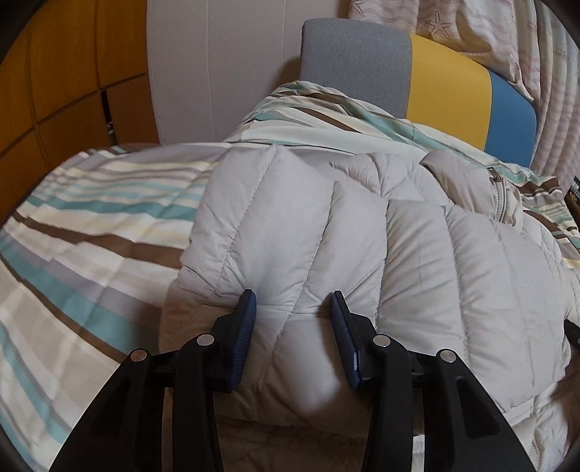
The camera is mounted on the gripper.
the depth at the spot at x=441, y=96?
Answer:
22.8 inches.
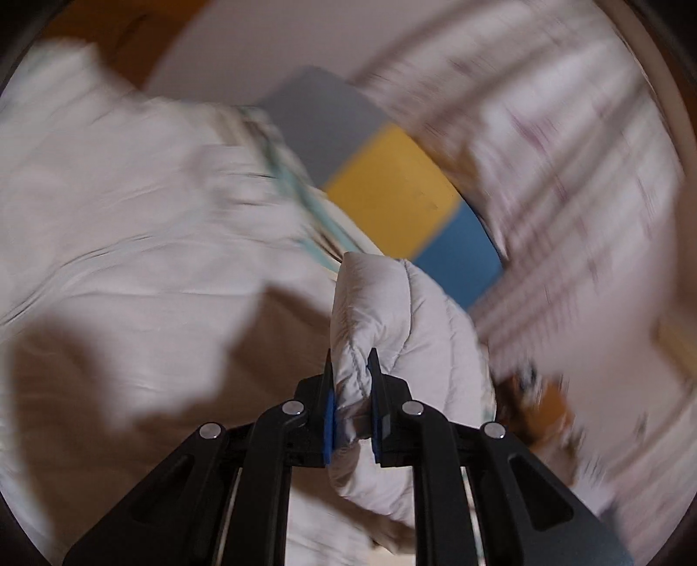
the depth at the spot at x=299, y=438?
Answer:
2.7 inches.
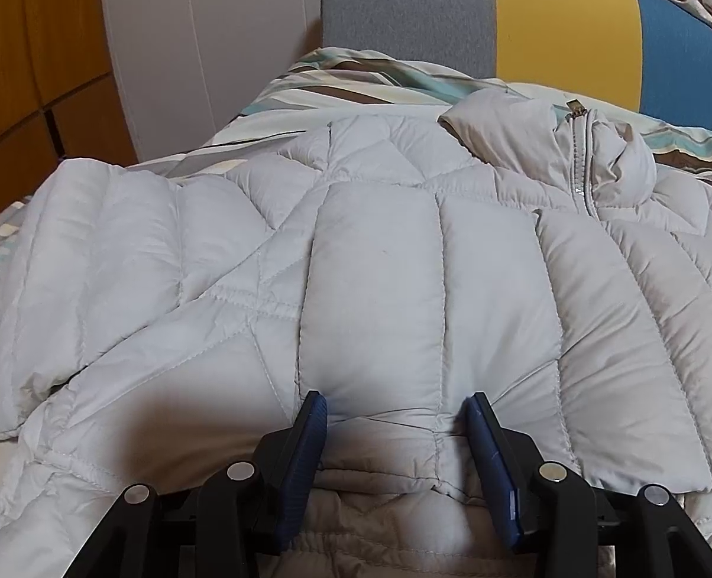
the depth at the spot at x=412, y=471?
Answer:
3.4 inches.
